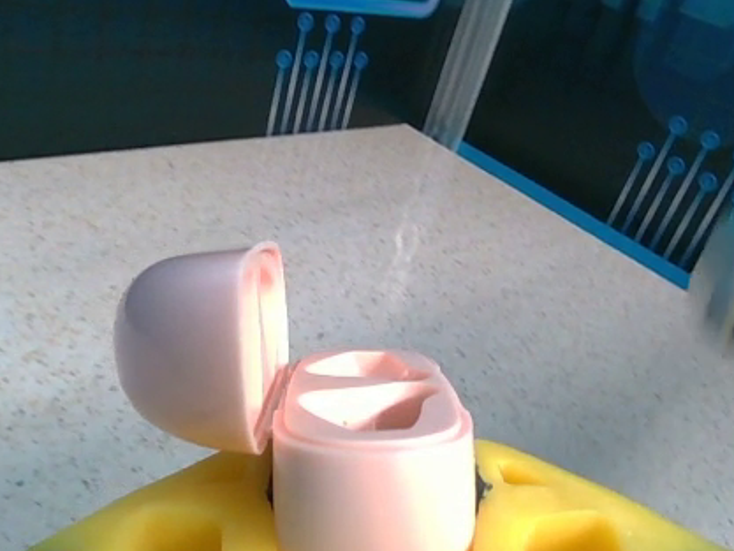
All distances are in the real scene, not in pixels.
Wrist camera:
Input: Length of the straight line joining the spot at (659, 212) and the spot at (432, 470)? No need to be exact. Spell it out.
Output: seven hundred sixty-two millimetres
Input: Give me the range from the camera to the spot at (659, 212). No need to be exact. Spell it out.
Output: seven hundred fifty millimetres
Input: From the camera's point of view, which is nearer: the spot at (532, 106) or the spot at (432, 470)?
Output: the spot at (432, 470)
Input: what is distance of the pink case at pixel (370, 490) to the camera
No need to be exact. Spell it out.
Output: sixty-one millimetres
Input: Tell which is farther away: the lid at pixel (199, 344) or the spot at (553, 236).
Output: the spot at (553, 236)
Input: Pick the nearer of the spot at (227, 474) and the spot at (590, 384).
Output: the spot at (227, 474)
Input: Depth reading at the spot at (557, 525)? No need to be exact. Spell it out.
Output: seventy millimetres
